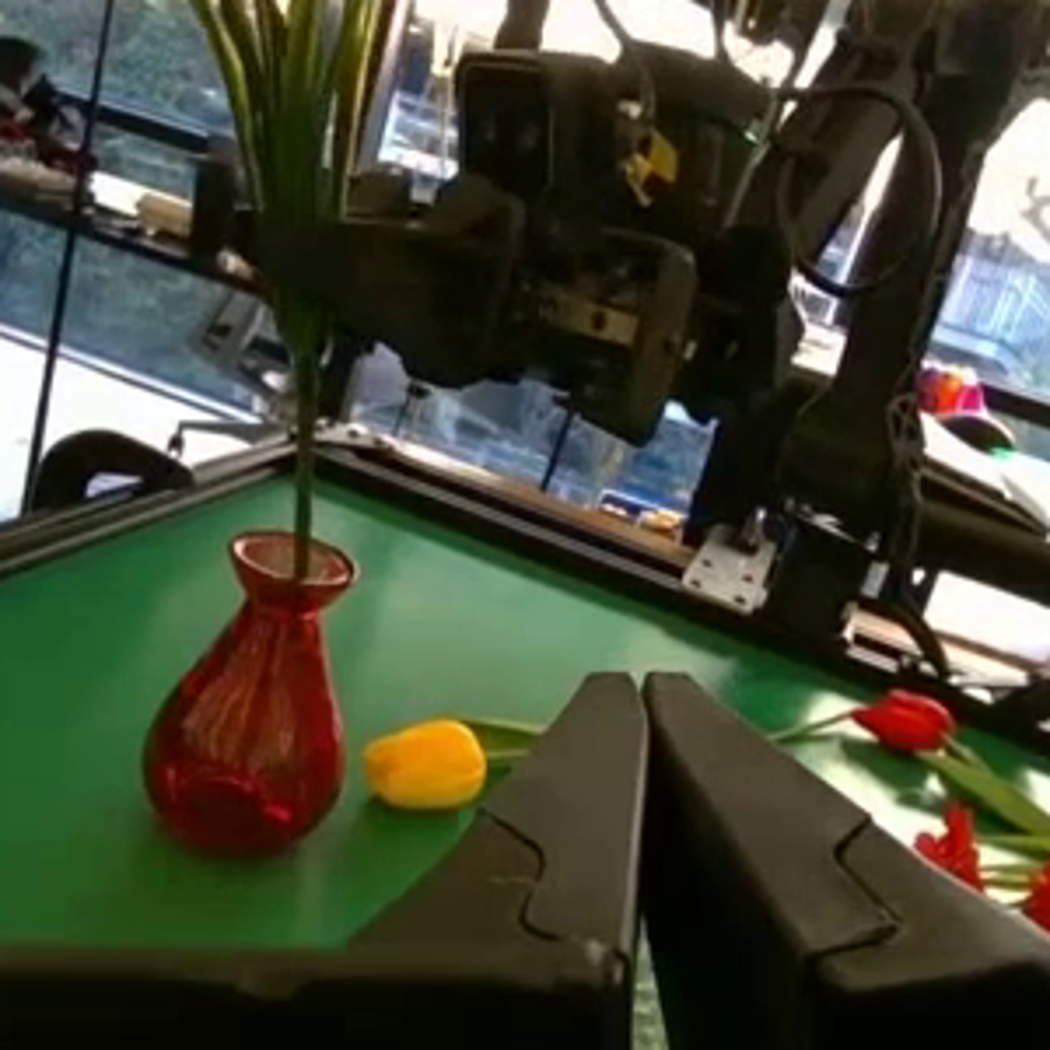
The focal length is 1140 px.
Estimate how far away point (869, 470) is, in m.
0.662
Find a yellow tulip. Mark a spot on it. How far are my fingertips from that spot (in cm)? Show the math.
Where the fingertips would meet: pixel (628, 732), depth ~ 11.0 cm
Yellow tulip: pixel (425, 761), depth ~ 42.9 cm
Ahead = object depth - fingertip depth = 42.9 - 11.0 = 31.9 cm
Right of the fingertips ~ -4.7 cm
Down from the fingertips ~ 6.7 cm
Distance = sqrt(ahead**2 + right**2 + down**2) = sqrt(31.9**2 + (-4.7)**2 + 6.7**2) = 32.9 cm
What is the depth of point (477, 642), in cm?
61.5
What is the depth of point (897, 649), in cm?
74.7
